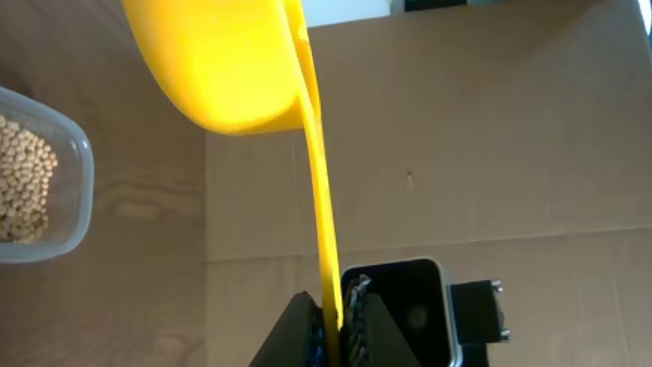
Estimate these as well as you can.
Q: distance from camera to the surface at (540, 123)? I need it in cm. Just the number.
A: 72.6
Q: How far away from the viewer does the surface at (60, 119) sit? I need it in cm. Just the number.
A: 40.4
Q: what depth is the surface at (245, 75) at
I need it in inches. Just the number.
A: 3.3
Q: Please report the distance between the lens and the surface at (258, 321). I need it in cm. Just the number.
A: 81.6
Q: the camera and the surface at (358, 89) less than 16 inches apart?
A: No
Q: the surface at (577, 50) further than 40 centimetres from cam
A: Yes
